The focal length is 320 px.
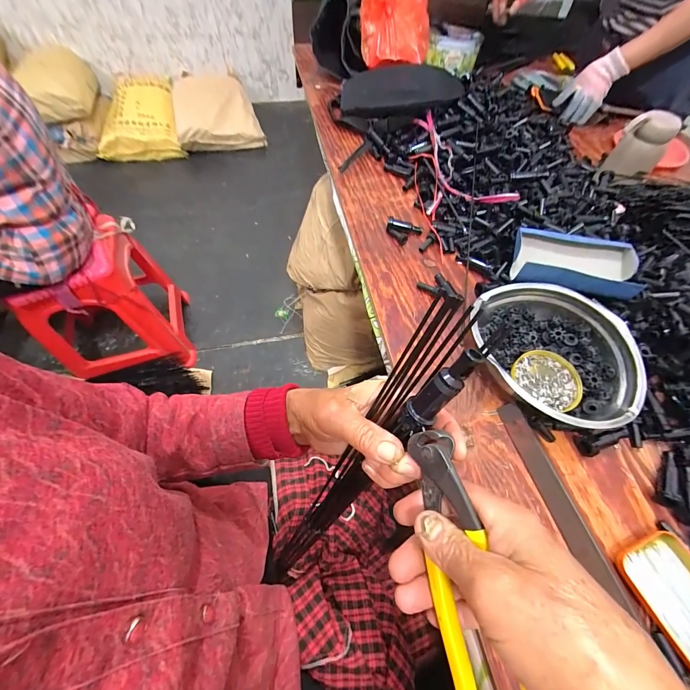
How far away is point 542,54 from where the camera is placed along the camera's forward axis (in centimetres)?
126.7

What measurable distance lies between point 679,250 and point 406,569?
2.287ft

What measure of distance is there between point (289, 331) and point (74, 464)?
129.3 centimetres

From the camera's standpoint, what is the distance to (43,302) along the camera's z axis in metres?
0.92

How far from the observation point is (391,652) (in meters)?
0.43

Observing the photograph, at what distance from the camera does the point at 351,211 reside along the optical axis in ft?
2.15

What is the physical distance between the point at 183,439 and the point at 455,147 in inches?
29.60

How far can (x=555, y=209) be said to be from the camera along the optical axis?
0.57 meters

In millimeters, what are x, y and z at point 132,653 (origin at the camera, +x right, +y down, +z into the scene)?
(-111, 161, 169)

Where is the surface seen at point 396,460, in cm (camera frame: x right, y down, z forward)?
(3.6, 8.0, 22.6)

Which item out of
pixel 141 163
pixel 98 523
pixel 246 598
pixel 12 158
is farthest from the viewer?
pixel 141 163

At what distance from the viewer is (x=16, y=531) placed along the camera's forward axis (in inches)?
5.90

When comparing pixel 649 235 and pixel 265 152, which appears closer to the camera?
pixel 649 235

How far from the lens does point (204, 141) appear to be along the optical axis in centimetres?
228.5

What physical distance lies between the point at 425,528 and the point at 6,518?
0.698 ft

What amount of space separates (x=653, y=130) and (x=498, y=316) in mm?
525

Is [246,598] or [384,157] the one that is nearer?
[246,598]

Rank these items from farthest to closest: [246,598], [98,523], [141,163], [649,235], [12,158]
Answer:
[141,163] → [12,158] → [649,235] → [246,598] → [98,523]

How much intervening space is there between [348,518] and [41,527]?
1.415ft

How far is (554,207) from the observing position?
57.5cm

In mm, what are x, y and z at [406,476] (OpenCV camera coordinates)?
(44, 94, 232)

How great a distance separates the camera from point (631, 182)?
2.170 ft

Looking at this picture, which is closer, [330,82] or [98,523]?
[98,523]
